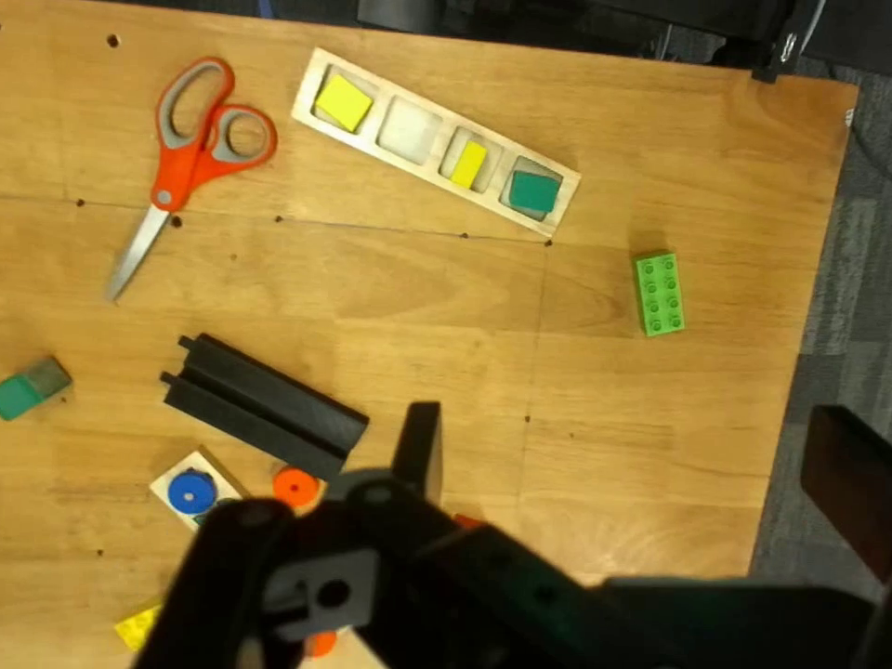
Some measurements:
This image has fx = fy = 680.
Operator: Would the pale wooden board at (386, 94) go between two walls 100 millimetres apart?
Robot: Yes
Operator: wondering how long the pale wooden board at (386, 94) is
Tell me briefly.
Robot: Somewhere around 219 millimetres.
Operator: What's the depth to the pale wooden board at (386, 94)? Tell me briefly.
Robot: Around 506 millimetres.
